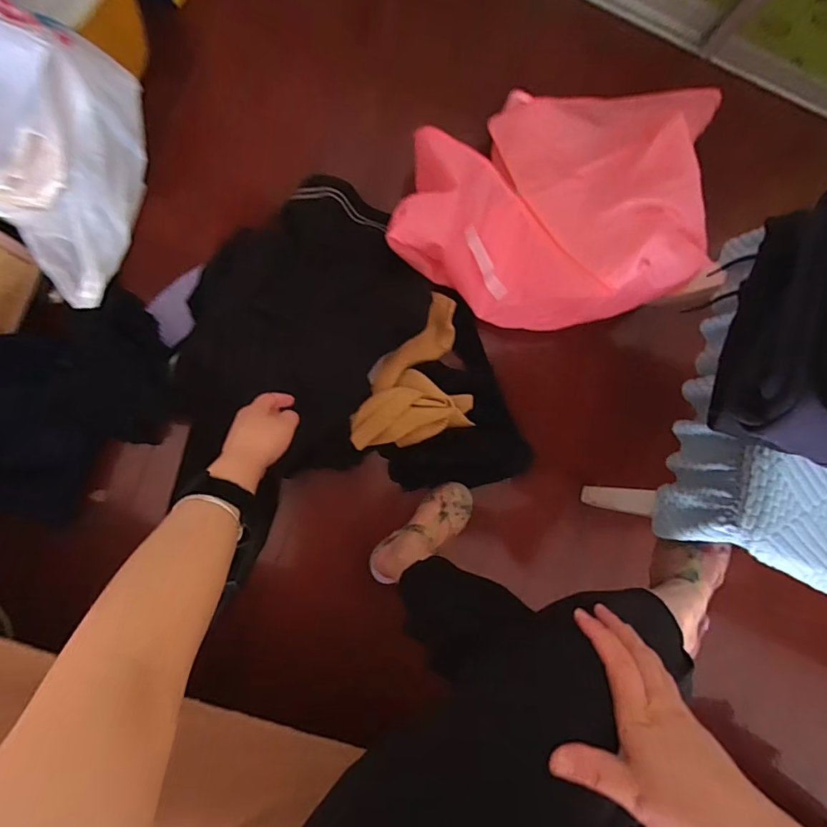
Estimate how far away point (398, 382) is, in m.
0.81
